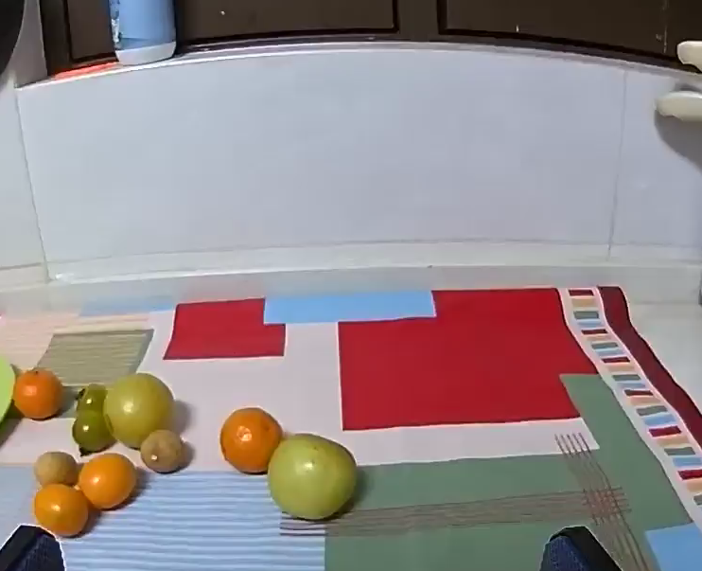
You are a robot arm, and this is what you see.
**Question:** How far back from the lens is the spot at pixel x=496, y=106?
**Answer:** Roughly 519mm.

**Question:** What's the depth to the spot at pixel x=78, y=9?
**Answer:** Roughly 515mm.

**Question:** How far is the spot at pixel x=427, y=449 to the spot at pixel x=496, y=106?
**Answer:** Roughly 324mm.

